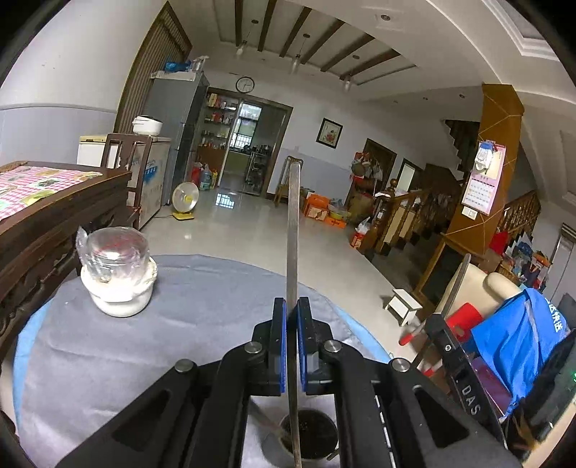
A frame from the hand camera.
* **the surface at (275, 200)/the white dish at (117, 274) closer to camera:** the white dish at (117, 274)
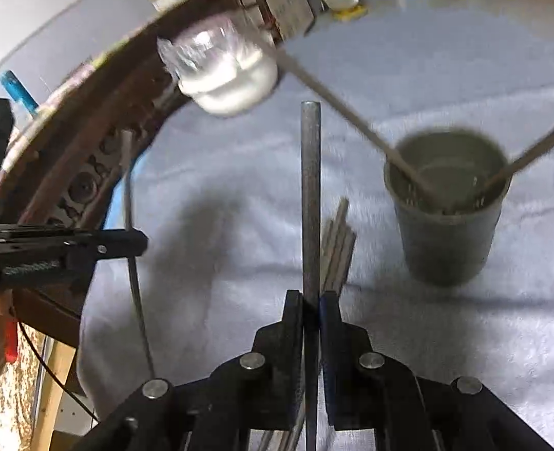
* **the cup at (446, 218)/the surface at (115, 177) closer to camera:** the cup at (446, 218)
